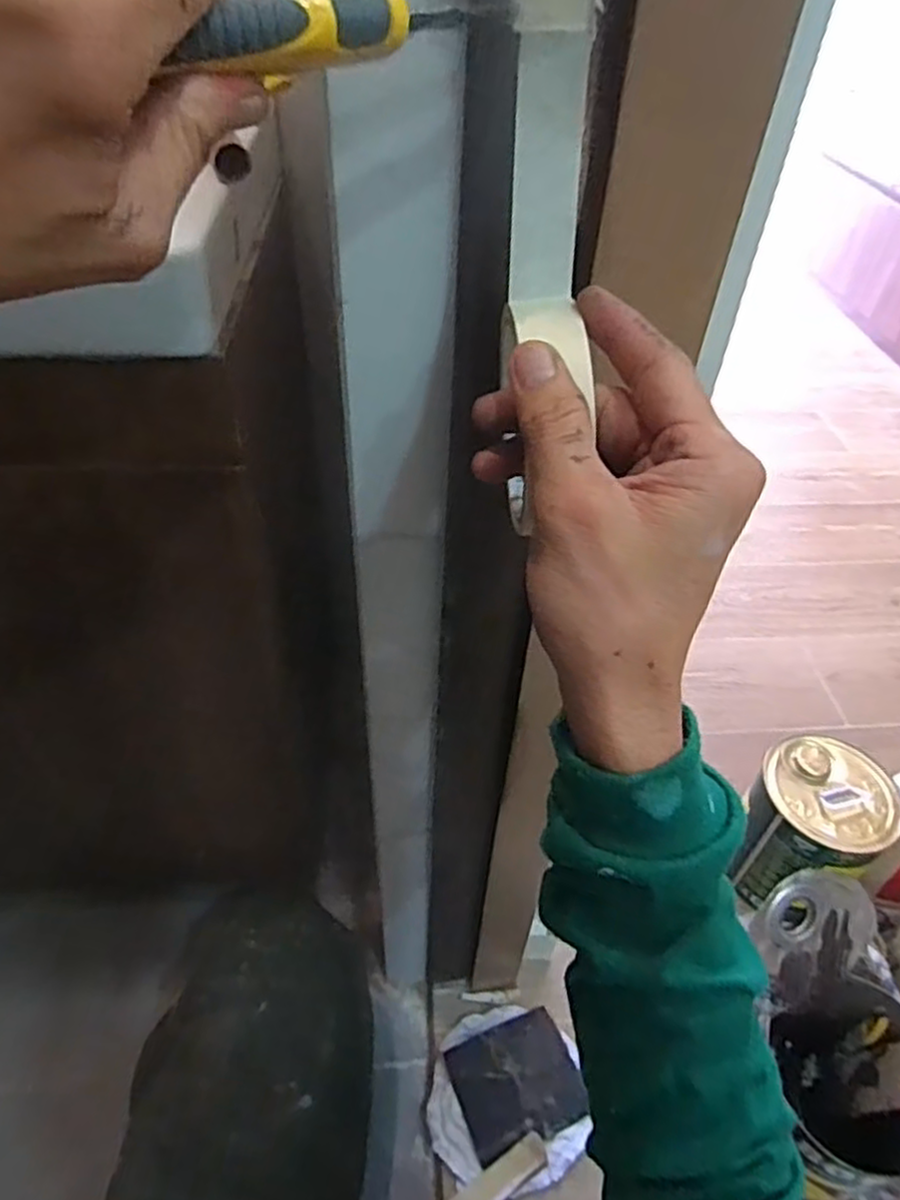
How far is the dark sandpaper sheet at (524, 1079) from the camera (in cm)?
80.9
